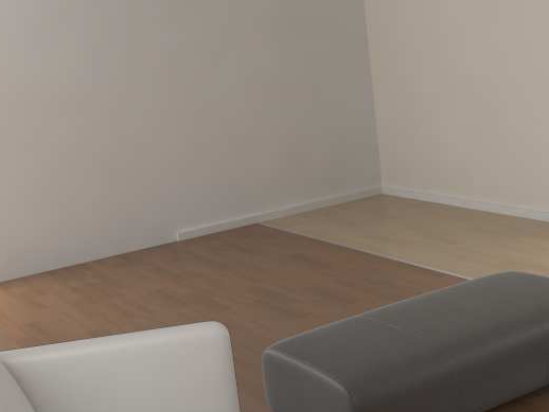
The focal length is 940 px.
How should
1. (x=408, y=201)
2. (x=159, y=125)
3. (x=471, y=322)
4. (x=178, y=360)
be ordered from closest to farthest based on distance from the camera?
(x=178, y=360), (x=471, y=322), (x=159, y=125), (x=408, y=201)

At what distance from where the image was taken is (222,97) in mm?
7142

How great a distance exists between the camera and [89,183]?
672cm

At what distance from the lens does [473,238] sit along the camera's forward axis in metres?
6.07

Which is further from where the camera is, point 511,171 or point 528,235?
point 511,171

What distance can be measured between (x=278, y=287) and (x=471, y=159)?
215 centimetres

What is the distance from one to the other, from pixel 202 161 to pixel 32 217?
132 centimetres

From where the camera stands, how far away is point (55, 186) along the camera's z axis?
6.60 m

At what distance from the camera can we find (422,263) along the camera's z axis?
565 centimetres

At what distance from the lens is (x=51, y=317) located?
5507 mm

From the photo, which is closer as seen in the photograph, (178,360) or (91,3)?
(178,360)

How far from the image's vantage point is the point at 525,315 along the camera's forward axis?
11.5ft

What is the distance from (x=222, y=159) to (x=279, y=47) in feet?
3.26

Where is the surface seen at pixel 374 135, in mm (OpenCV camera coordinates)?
(844, -598, 7866)

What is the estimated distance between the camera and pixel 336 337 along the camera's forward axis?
351 cm

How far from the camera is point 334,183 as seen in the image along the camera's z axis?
772cm

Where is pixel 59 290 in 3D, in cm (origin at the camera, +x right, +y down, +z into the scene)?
(-135, 54, 607)

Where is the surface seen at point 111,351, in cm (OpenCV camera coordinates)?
(-48, 43, 281)

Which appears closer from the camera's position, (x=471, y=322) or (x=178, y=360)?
(x=178, y=360)

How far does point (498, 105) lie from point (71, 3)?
9.93 ft

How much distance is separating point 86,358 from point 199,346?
330 millimetres

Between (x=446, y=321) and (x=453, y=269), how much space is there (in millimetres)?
1962

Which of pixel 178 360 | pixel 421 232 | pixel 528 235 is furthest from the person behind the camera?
pixel 421 232
